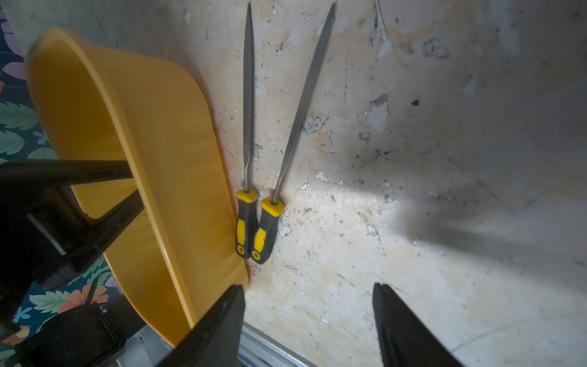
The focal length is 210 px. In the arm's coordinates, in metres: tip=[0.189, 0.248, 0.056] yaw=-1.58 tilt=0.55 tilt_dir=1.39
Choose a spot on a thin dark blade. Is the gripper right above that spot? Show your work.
Thin dark blade: pixel (323, 42)
Spot straight below the gripper: (347, 237)
Offset right in the image ≈ -0.023 m
Offset up in the image ≈ 0.105 m
Image right, in the arm's axes = (cos(yaw), sin(yaw)) = (cos(-1.58), sin(-1.58)) = (-0.009, -1.000)
Image up, in the arm's axes = (-sin(yaw), cos(yaw)) = (1.000, -0.009)
Move = offset right × image right + offset up × image up = -0.023 × (-0.009, -1.000) + 0.105 × (1.000, -0.009) = (0.105, 0.022) m
New position = tip + move = (0.189, 0.248) + (0.105, 0.022) = (0.294, 0.270) m
Distance to move = √(0.105² + 0.022²) = 0.107 m
Lined up (within 0.02 m)? 0.107 ≥ 0.02, so no
